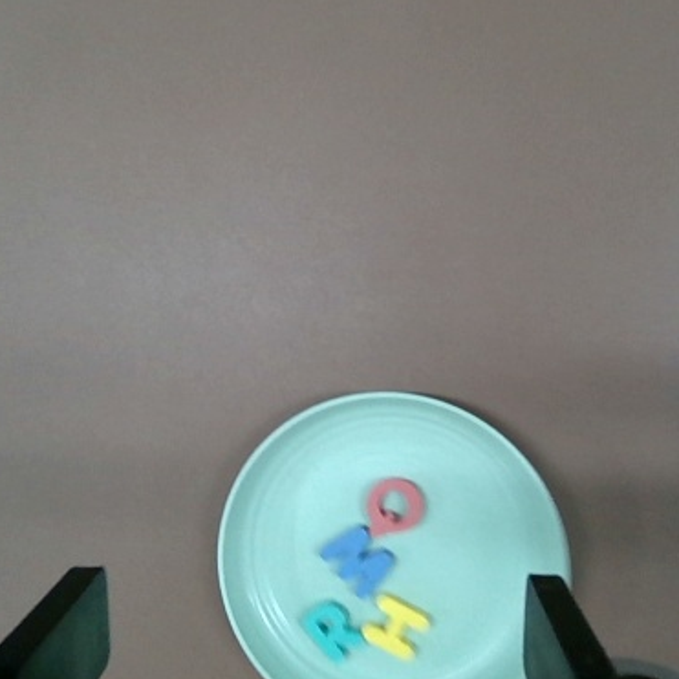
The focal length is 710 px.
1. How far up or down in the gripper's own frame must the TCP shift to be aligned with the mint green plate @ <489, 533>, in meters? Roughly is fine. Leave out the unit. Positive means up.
-0.07
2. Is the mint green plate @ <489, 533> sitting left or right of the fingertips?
right
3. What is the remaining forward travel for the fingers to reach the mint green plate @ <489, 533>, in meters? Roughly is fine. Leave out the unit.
0.24
